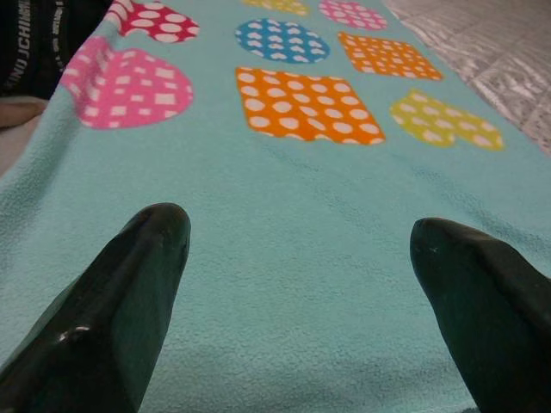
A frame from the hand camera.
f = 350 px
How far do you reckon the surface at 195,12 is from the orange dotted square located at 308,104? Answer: approx. 9.6 in
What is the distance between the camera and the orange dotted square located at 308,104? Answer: approx. 14.4 in
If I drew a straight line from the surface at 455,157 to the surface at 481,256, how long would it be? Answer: approx. 12.1 in
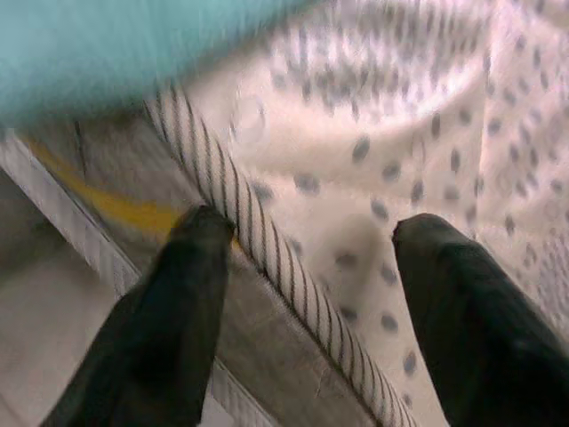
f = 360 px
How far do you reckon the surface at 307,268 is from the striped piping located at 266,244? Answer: approx. 0.6 in
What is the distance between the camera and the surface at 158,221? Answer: approx. 3.9 in
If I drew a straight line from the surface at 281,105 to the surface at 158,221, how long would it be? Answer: approx. 1.8 in
